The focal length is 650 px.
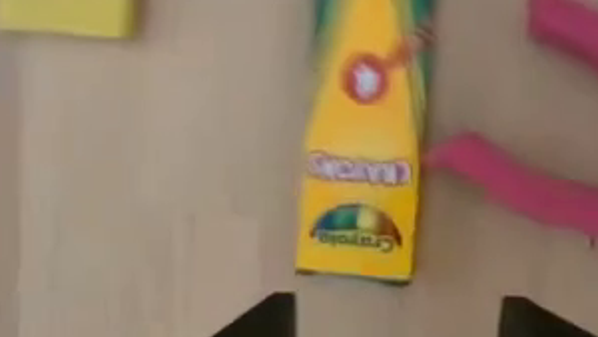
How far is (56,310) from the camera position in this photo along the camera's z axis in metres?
0.241

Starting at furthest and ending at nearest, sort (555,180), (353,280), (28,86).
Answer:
(28,86)
(353,280)
(555,180)

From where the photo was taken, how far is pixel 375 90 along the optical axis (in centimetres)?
19.9

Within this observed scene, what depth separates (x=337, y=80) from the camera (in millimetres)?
202

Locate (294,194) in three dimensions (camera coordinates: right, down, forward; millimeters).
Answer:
(-1, 9, 218)

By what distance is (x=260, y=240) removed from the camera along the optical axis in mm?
221

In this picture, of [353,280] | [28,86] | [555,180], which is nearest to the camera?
[555,180]

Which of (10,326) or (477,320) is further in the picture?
(10,326)

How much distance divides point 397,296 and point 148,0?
13.1 centimetres

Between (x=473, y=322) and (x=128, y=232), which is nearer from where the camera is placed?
(x=473, y=322)

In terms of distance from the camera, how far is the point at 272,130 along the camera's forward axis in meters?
0.219

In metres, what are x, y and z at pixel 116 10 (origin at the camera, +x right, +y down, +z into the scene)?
(-0.061, -0.052, 0.223)

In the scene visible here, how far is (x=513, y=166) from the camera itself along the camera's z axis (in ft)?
0.622

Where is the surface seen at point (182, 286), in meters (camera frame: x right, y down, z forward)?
(-0.041, 0.042, 0.228)

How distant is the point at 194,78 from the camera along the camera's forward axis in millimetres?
225

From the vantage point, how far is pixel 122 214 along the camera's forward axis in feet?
0.764

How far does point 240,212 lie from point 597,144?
0.118 m

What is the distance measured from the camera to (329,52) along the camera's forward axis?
203 millimetres

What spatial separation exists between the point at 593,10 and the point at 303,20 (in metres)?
0.089

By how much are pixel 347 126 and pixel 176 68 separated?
0.066m

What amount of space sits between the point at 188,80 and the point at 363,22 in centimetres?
6.5

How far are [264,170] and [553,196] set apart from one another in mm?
93
